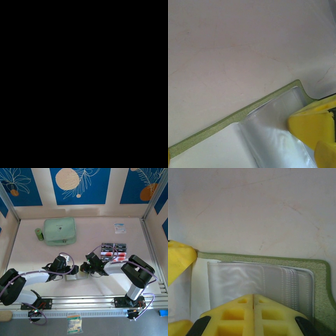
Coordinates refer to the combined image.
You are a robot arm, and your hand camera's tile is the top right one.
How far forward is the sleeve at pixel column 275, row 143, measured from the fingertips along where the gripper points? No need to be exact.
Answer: 0.03 meters
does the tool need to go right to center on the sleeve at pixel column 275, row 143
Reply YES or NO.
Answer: YES
